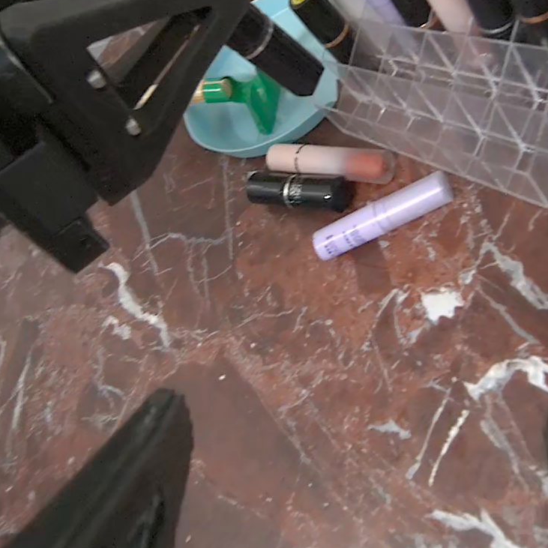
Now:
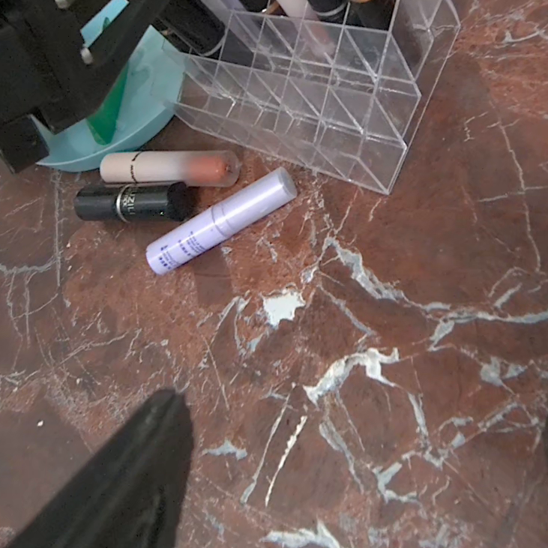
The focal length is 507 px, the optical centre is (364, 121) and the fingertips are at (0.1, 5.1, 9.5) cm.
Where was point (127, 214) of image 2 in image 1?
[293, 201]
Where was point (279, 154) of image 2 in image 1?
[433, 160]
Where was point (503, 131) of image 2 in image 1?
out of view
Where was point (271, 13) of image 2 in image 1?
[430, 28]
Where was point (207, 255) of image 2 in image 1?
[367, 247]
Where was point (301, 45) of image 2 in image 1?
[459, 58]
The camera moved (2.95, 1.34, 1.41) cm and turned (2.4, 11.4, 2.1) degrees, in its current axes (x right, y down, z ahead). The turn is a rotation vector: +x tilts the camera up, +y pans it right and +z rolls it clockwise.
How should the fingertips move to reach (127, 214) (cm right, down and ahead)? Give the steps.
In image 1: (293, 201)
Lens distortion: small
Corrected for the turn = (293, 201) rotated by (-2.4, -11.4, -2.1) degrees = (188, 232)
Disparity in x = 188 - 127 = 61 px
Pixels from centre = 188 - 364 = -176 px
Depth = (focal length · move right - pixels from centre · move ahead) / disparity = (507 · 2.95 - (-176) · 1.41) / 61 = (1495.65 - (-248.16)) / 61 = 1743.81 / 61 = 28.6 cm
Right of the camera ≈ -13.4 cm
Down from the camera ≈ 4.9 cm
Offset = (right, down, depth) - fingertips = (-13.4, 4.9, 28.6) - (0.1, 5.1, 9.5) = (-13.5, -0.2, 19.1) cm
Between the fingers? no
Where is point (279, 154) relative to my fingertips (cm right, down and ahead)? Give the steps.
In image 1: (433, 160)
Lens distortion: small
Corrected for the turn = (433, 160) rotated by (-2.4, -11.4, -2.1) degrees = (334, 180)
Disparity in x = 334 - 279 = 55 px
Pixels from centre = 334 - 364 = -30 px
Depth = (focal length · move right - pixels from centre · move ahead) / disparity = (507 · 2.95 - (-30) · 1.41) / 55 = (1495.65 - (-42.3)) / 55 = 1537.95 / 55 = 28.0 cm
Right of the camera = (x - centre x) · depth / focal length = (279 - 364) · 28.0 / 507 = -4.7 cm
Down from the camera = (y - centre y) · depth / focal length = (154 - 121) · 28.0 / 507 = 1.8 cm
Offset = (right, down, depth) - fingertips = (-4.7, 1.8, 28.0) - (0.1, 5.1, 9.5) = (-4.8, -3.3, 18.5) cm
Between the fingers? no
